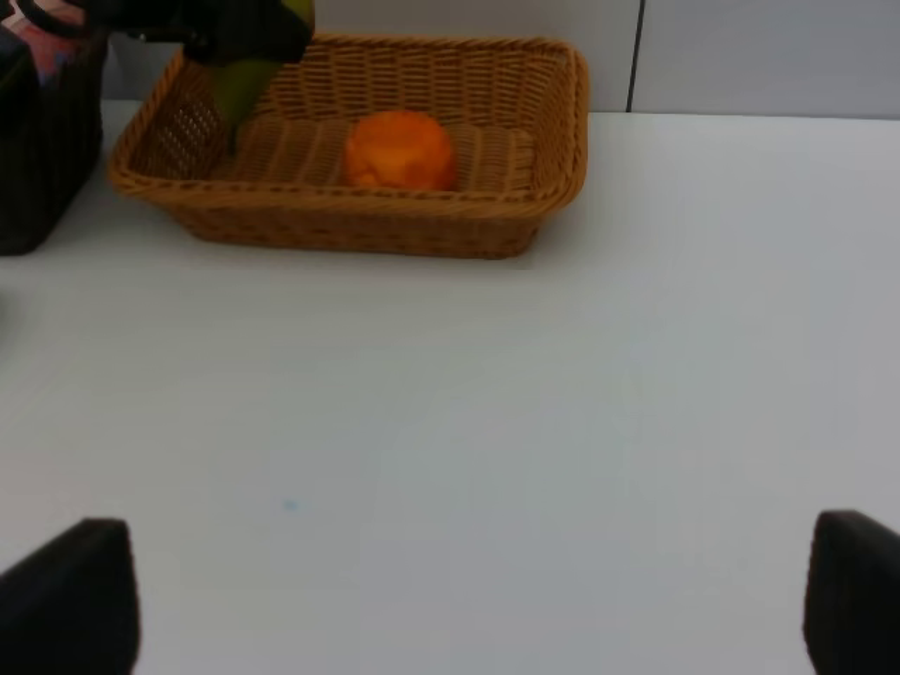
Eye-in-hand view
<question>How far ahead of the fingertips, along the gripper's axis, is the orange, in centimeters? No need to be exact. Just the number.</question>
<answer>44</answer>
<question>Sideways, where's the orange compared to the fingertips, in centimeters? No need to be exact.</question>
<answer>3 left</answer>
